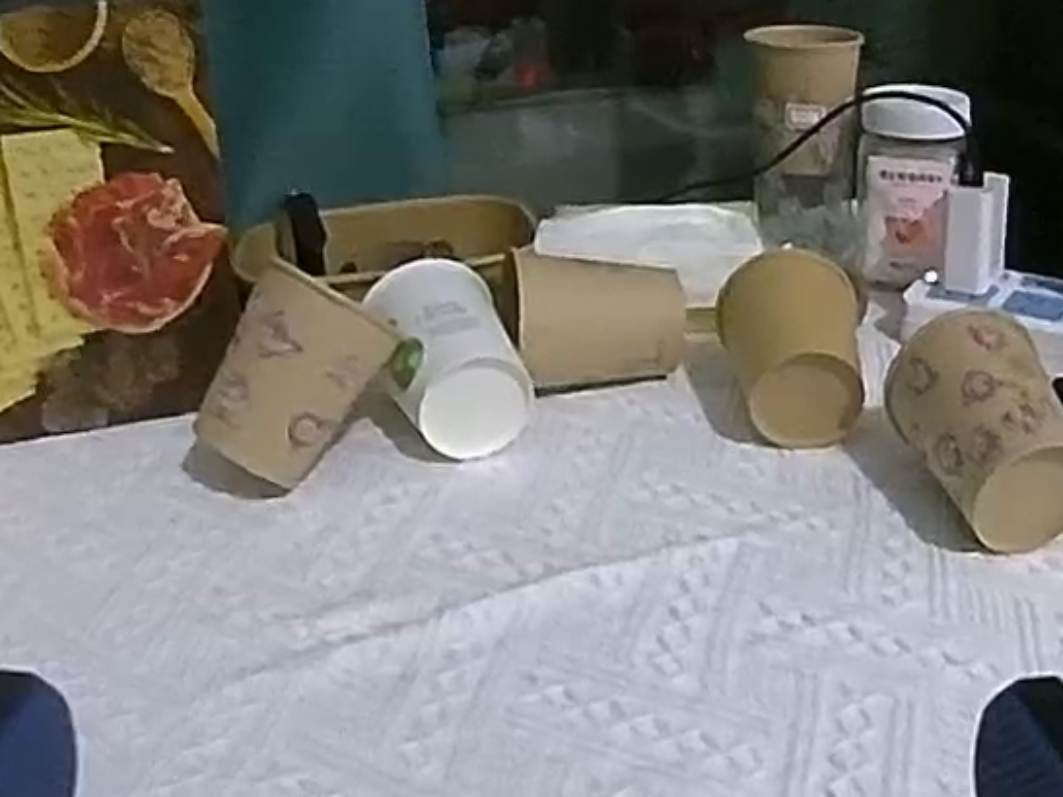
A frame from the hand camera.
To reach where the white-lidded jar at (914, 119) sits, must the brown cup at (968, 391) move closer to the camera or farther from the camera?
Farther
Can you tell me if the brown cup at (968, 391) is right or left of the white cup at (473, 391) in this shot?
Right
Given that the white-lidded jar won't move, must the white cup at (473, 391) go left or right to reach it?
Right
With the gripper fingers opening to 7.4 cm, is the white cup at (473, 391) too wide to fit between them?
Nope
With the brown cup at (968, 391) as the fixed target, is the white-lidded jar moved down or up in the image?
Down
To put the white-lidded jar at the white cup at (473, 391), which way in the frame must it move? Answer with up or down.
Down
